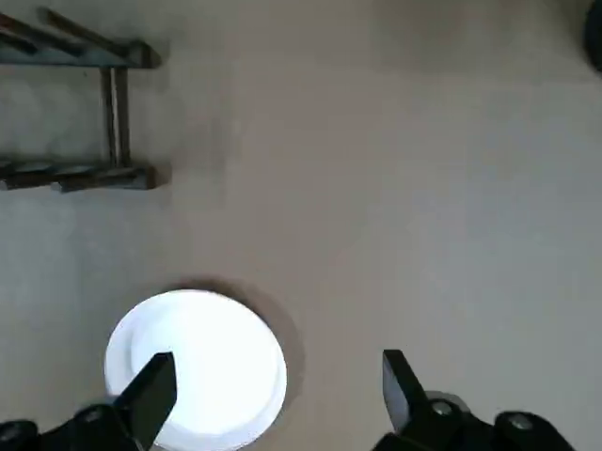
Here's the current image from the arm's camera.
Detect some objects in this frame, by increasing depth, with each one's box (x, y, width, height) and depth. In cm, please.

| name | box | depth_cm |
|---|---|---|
| dark dish rack | [0, 8, 161, 185] | 29.7 |
| white plate | [104, 290, 183, 161] | 38.0 |

